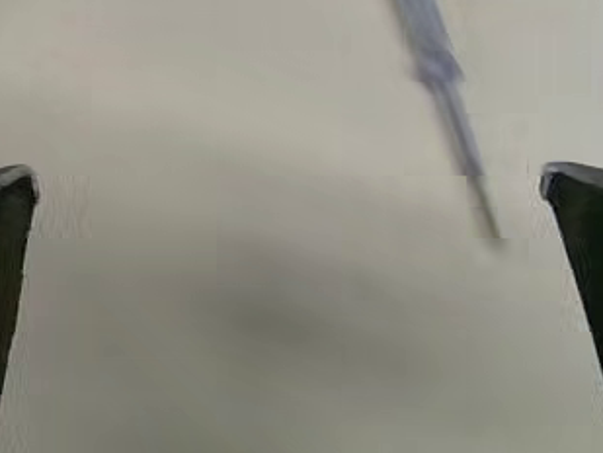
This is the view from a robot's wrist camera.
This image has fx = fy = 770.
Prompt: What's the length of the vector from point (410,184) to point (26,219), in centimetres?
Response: approx. 13.4cm

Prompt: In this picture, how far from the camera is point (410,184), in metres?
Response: approx. 0.213m

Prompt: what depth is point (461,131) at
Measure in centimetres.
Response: approx. 23.1cm

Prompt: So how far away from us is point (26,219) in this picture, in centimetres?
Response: approx. 9.7cm

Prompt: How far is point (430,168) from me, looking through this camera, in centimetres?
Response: approx. 21.8cm

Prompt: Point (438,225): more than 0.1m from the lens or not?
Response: yes

